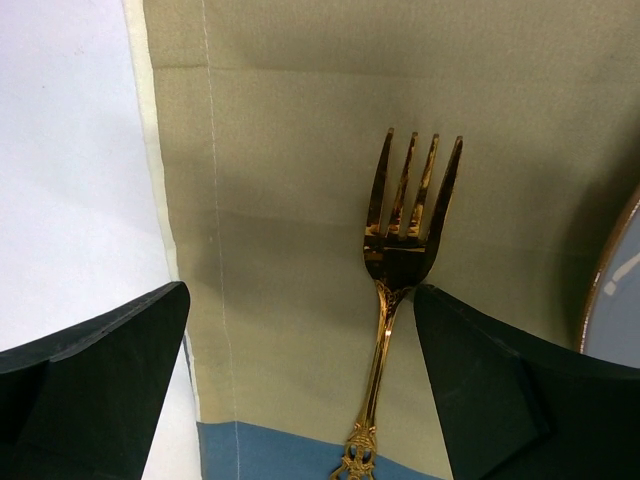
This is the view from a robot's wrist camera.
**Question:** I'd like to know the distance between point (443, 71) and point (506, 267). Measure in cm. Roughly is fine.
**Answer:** 7

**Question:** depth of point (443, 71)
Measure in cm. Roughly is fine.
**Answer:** 11

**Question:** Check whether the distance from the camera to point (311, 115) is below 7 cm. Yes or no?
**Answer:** no

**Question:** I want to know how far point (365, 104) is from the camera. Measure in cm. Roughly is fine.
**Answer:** 12

